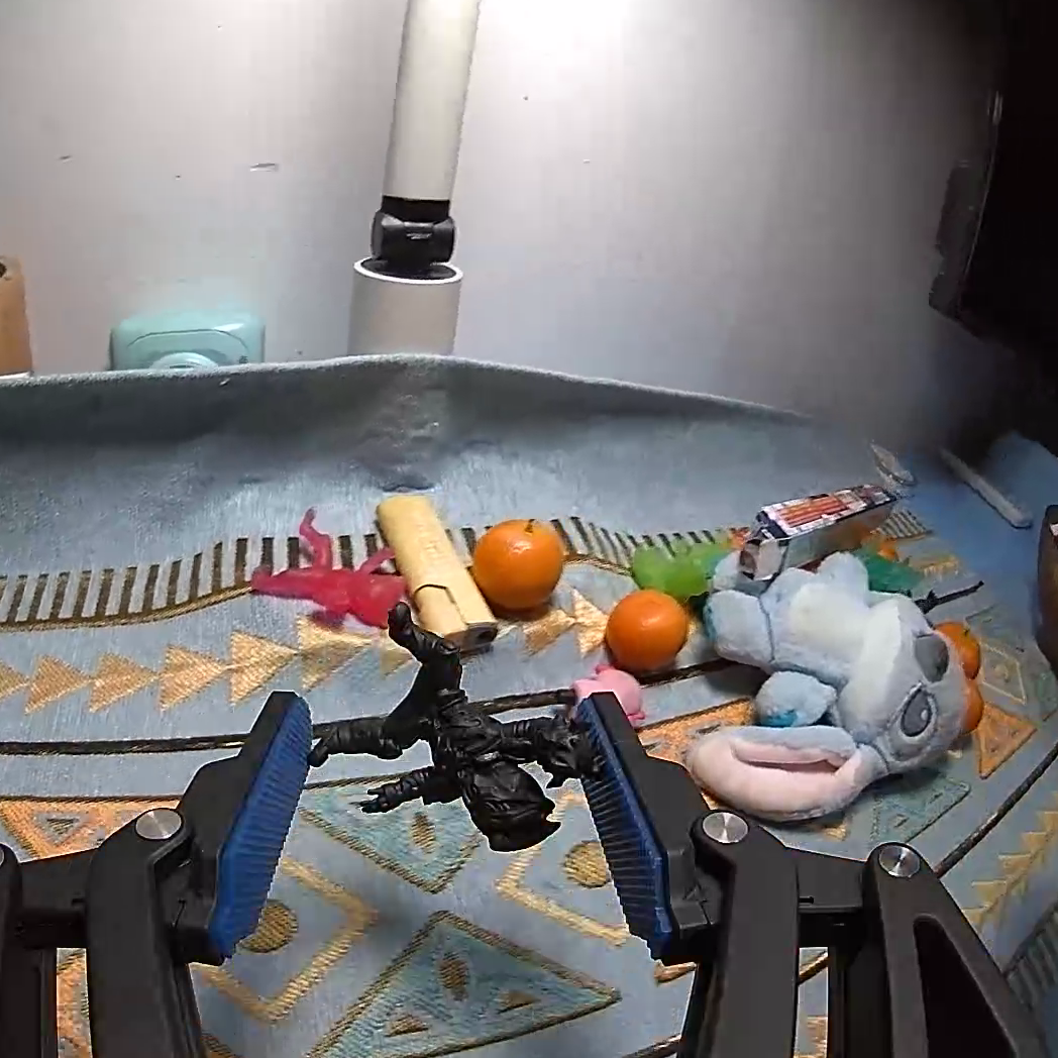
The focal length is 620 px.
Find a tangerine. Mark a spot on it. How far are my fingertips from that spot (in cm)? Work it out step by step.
Where the fingertips would meet: at (436, 708), depth ≈ 13.1 cm
Tangerine: at (520, 558), depth ≈ 21.9 cm
Forward = object depth − fingertip depth = 21.9 − 13.1 = 8.8 cm
Right of the fingertips ≈ 2.9 cm
Down from the fingertips ≈ -3.1 cm
Total distance = √(forward² + right² + down²) = √(8.8² + 2.9² + (-3.1)²) = 9.8 cm
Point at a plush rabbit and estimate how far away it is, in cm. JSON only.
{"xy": [867, 695], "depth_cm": 18.9}
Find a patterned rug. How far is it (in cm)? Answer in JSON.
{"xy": [430, 1004], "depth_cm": 13.3}
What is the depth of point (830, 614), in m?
0.210
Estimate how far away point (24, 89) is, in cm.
19.3
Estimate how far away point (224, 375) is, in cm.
22.5
